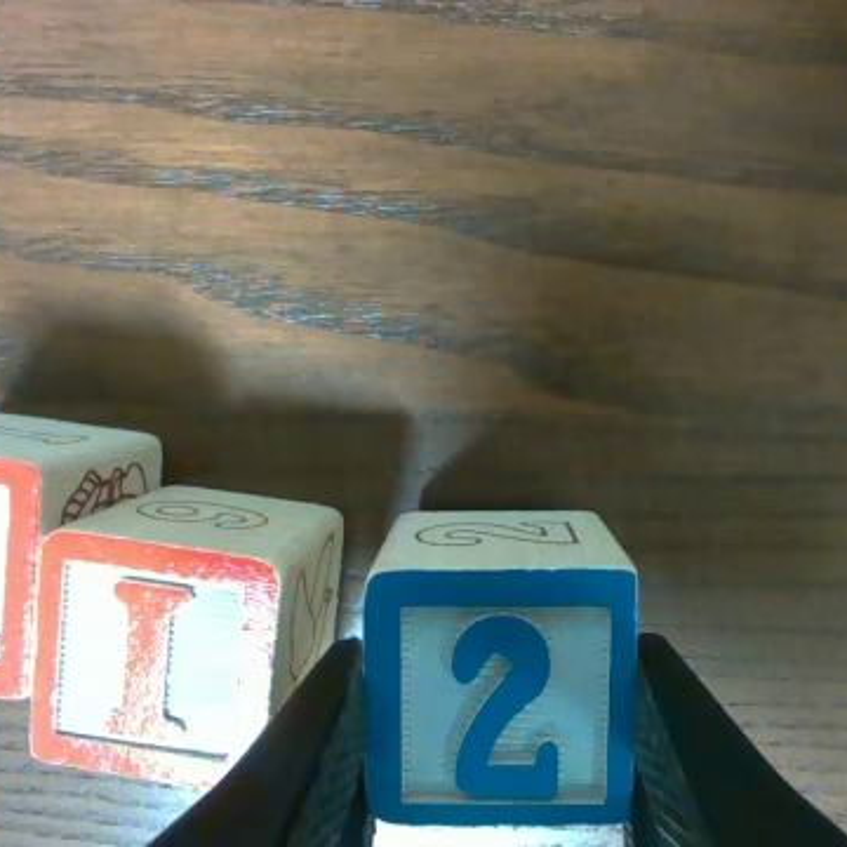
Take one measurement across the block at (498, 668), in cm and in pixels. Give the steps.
Real span ≈ 2.8 cm
Opposite edges: (365, 668), (636, 668)
Span in pixels = 636 − 365 = 271 px
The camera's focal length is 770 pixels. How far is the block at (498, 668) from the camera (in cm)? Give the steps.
Depth = focal length × real span / span in pixels = 770 × 2.8 / 271 = 8.0 cm
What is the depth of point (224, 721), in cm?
9.0
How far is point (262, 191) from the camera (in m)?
0.114
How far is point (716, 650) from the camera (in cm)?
11.6
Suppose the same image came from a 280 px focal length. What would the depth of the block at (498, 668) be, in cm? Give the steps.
Depth = focal length × real span / span in pixels = 280 × 2.8 / 271 = 2.9 cm
